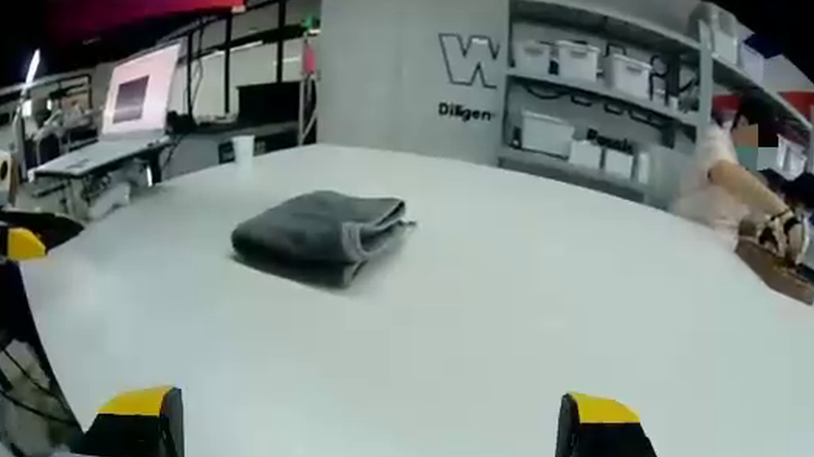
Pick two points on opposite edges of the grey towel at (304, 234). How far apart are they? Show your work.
Physical size ~ 19.3 cm
Edge pixels: (237, 227), (393, 245)
Size in the image = sqrt((393 - 237)**2 + (245 - 227)**2) = 157 px
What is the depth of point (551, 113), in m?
2.177
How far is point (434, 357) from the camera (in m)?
0.256
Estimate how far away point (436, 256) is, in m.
0.425
